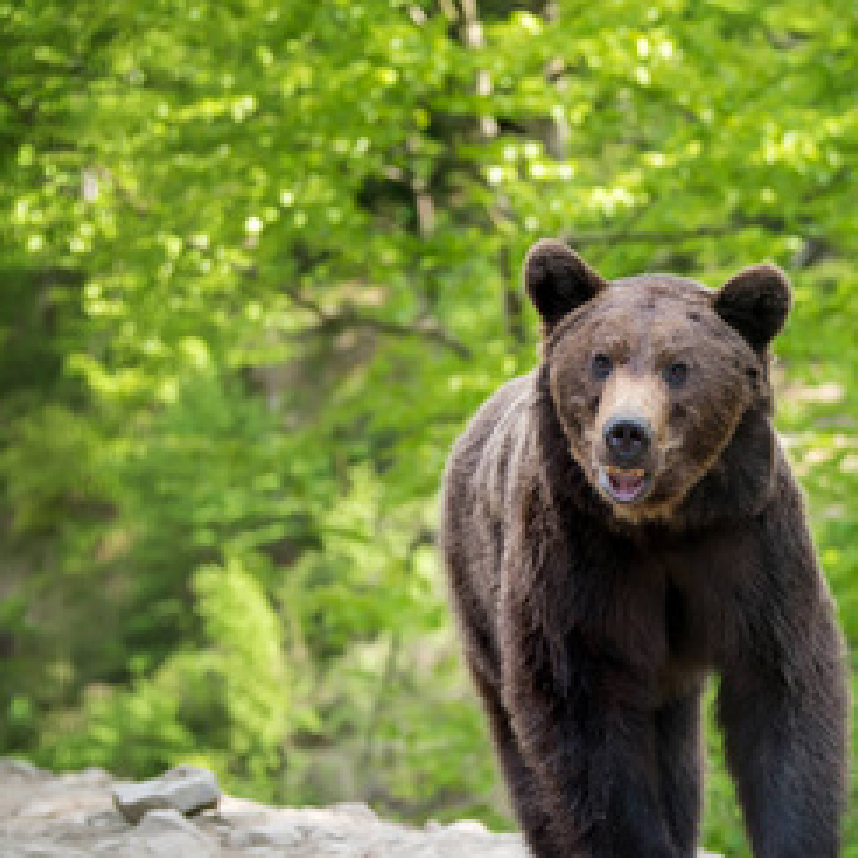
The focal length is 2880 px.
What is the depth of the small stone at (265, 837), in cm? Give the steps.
Opposite edges: (227, 835), (302, 835)
Physical size ≈ 31.9 cm
Apparent size = 302 - 227 = 75 px
Depth = focal length * physical size / apparent size = 2880 * 31.9 / 75 = 1225.0 cm
